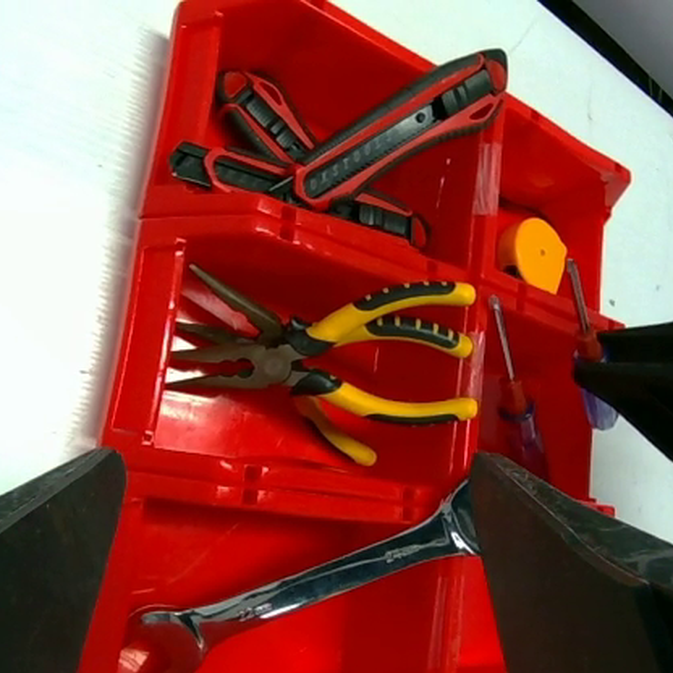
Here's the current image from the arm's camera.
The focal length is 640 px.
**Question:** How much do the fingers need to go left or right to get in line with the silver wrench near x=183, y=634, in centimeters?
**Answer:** 6.0 centimetres left

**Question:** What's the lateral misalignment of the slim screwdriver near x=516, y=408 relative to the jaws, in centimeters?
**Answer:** 13.0 centimetres right

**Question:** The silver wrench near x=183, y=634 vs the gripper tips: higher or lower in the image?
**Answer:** lower

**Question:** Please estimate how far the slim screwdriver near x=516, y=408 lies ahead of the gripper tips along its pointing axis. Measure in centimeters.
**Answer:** 16.4 centimetres

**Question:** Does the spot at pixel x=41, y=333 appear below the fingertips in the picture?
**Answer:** no

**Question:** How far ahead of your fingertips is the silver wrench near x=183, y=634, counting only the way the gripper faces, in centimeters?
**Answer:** 2.3 centimetres

